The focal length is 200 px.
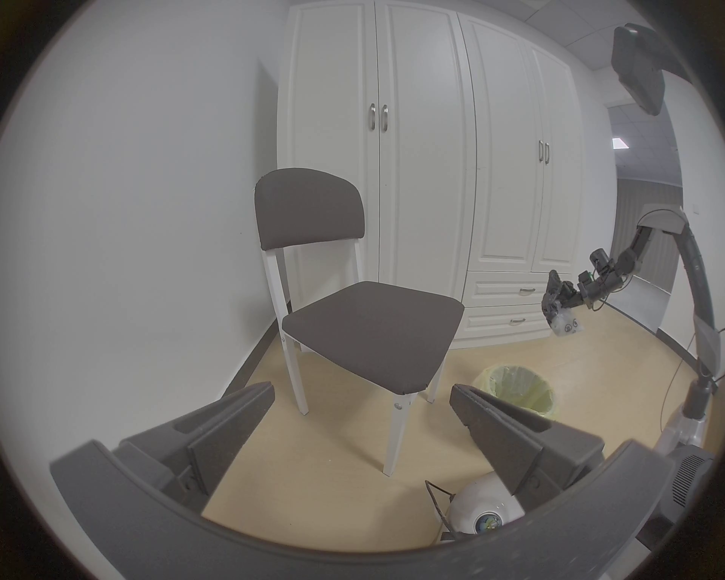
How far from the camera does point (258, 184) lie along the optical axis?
37.7cm

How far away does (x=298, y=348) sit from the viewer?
3.354 ft

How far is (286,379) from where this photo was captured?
80.9 cm

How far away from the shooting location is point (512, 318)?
0.913 meters

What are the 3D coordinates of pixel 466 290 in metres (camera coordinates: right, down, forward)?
(0.488, -0.002, 0.849)

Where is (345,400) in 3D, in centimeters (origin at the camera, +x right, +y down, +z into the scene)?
(-6.7, 43.8, 71.9)

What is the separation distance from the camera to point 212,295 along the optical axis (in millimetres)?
600

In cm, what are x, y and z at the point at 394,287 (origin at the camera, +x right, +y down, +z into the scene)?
(10.8, -1.2, 65.5)

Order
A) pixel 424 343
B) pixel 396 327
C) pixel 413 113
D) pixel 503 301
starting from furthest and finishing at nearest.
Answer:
pixel 503 301, pixel 413 113, pixel 396 327, pixel 424 343

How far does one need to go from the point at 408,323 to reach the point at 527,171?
36.08 inches

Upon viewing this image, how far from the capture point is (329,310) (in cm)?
49.7

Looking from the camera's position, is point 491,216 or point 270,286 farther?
point 491,216

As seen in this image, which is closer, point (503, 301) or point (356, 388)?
point (356, 388)

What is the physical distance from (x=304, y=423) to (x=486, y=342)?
99.9 centimetres

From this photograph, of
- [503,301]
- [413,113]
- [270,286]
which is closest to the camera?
[270,286]

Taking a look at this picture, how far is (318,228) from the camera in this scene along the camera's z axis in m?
0.513

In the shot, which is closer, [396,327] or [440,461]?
[396,327]

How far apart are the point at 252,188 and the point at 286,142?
1.107ft

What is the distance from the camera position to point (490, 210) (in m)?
0.711

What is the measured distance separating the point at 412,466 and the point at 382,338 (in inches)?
18.15

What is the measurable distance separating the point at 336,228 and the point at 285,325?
31.5cm

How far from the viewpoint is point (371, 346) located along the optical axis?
359 mm

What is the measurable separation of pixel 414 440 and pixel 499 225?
0.921m
